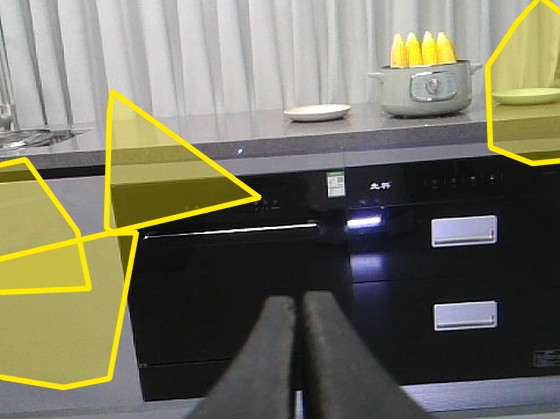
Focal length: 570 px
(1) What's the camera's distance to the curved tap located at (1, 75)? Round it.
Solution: The curved tap located at (1, 75) sits about 1.9 m away.
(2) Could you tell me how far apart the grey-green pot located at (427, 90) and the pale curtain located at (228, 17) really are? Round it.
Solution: It comes to 0.8 m.
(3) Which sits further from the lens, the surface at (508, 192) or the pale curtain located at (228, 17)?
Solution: My answer is the pale curtain located at (228, 17).
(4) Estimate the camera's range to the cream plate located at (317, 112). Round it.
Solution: Close to 1.6 m.
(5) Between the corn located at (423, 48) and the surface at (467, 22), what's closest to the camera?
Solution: That would be the corn located at (423, 48).
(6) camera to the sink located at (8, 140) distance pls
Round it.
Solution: It's roughly 1.7 m from the lens.
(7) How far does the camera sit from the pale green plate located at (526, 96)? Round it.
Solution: 1.5 m from the camera.
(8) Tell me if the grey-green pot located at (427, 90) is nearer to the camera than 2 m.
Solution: yes
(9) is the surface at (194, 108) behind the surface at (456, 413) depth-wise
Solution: yes
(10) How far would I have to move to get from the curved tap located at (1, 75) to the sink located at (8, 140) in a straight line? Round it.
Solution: Best guess: 0.4 m.
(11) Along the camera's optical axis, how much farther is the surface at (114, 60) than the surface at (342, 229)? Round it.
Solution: About 0.5 m further away.
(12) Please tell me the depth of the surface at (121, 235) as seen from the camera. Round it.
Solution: Estimated at 1.5 m.
